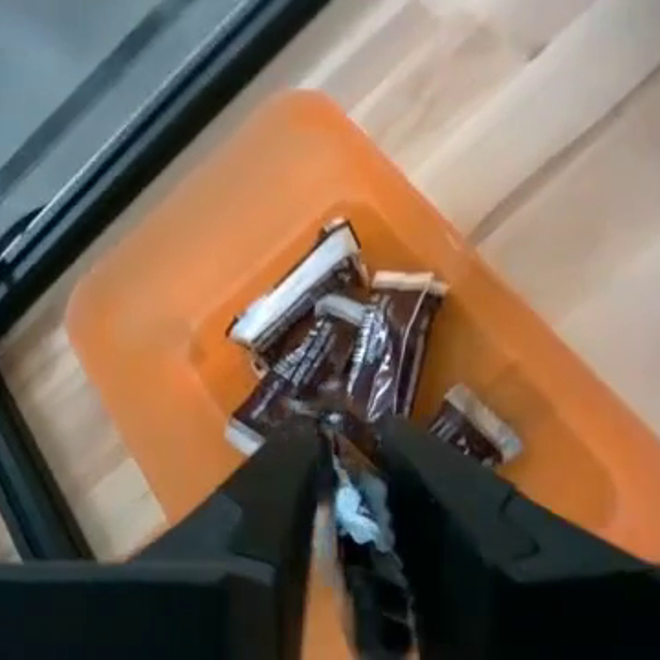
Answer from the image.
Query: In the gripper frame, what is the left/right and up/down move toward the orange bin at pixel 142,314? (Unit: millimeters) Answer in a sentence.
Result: You'd move 74 mm to the left and 22 mm down.
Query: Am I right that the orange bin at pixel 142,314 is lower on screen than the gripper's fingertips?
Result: No.
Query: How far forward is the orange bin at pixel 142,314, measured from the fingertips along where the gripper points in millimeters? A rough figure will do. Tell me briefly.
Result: 141 mm along the approach axis.
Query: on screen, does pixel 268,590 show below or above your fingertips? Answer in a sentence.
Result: In the image, pixel 268,590 is below the fingertips.
